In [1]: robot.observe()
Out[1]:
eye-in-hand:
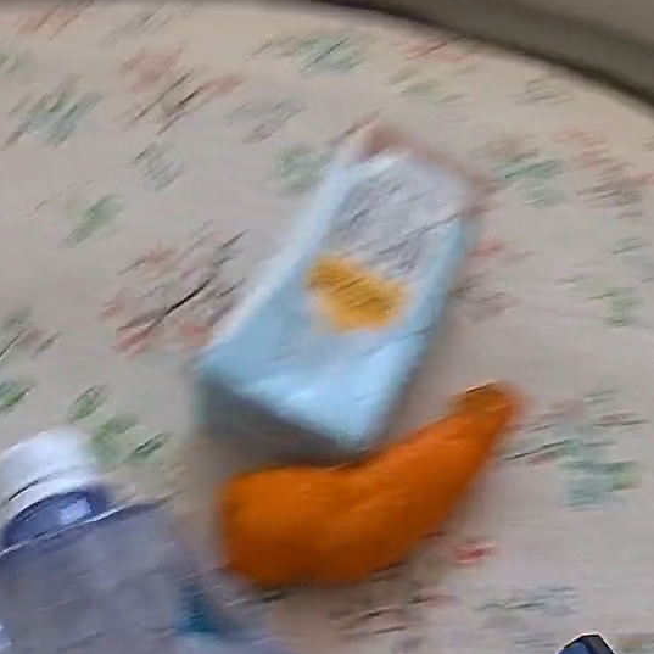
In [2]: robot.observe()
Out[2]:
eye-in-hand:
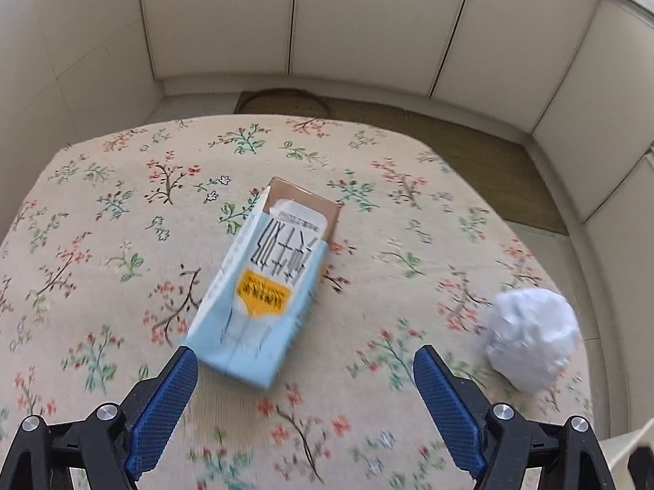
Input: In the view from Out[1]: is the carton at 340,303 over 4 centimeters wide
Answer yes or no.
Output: yes
